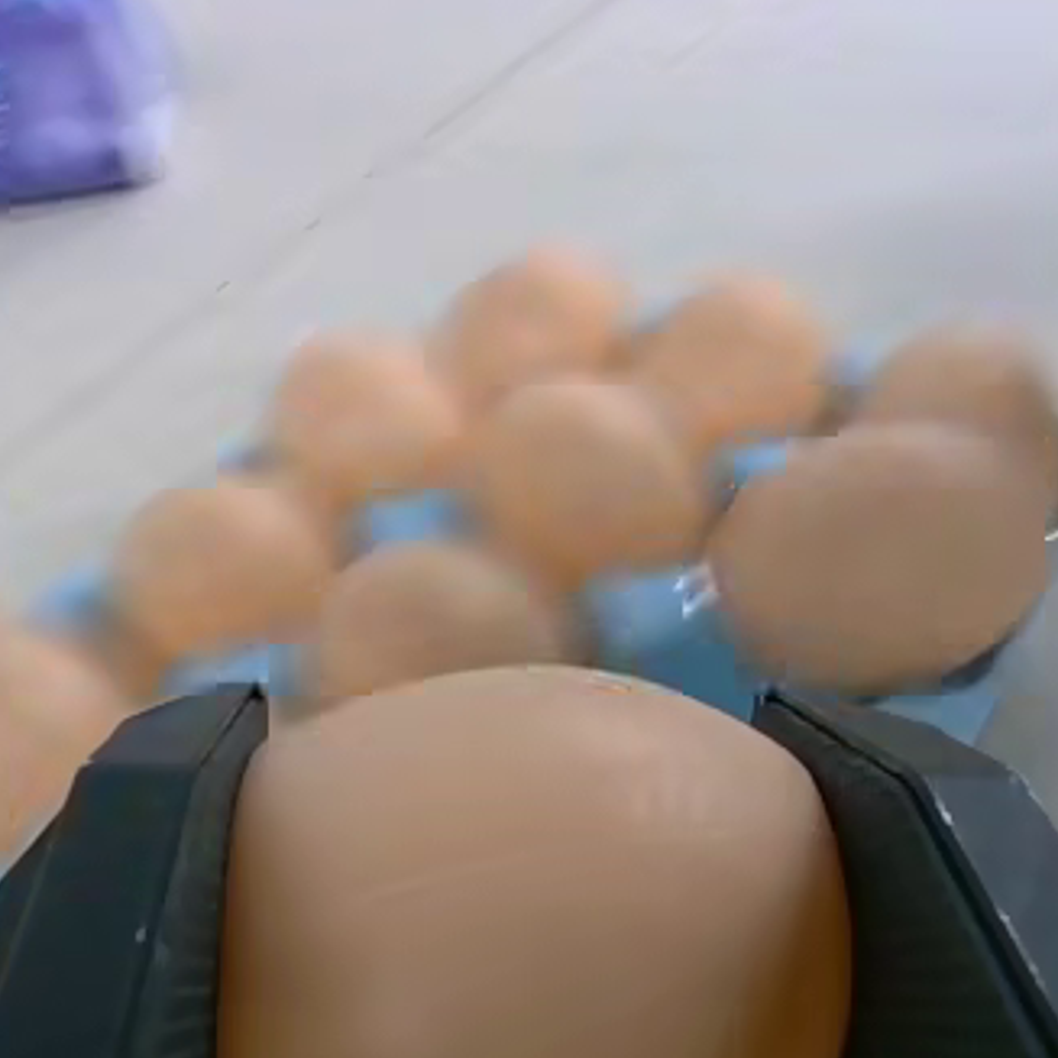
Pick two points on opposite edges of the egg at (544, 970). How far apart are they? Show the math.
Physical span ≈ 4.0 cm
Edge pixels: (224, 970), (849, 970)
Apparent span = 849 − 224 = 625 px
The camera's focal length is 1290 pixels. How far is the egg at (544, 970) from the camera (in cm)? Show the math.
Distance = focal length × physical span ÷ apparent span = 1290 × 4.0 ÷ 625 = 8.3 cm
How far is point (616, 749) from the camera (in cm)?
8.6
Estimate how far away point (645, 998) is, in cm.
7.8
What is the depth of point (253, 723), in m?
0.099
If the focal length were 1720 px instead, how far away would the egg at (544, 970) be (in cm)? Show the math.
Distance = focal length × physical span ÷ apparent span = 1720 × 4.0 ÷ 625 = 11.0 cm
